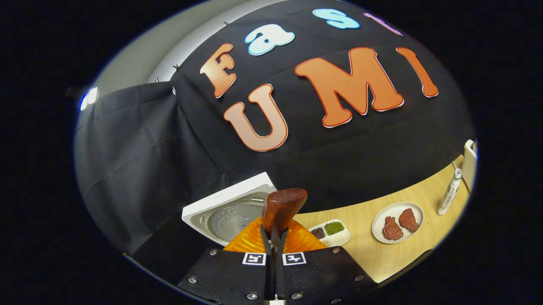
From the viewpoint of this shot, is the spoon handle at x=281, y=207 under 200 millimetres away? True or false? True.
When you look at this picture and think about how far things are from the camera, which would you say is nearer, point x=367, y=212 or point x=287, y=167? Point x=367, y=212.
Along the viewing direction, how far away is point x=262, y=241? 87 millimetres.
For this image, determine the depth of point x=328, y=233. 407 millimetres.
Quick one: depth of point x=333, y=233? 397 millimetres.
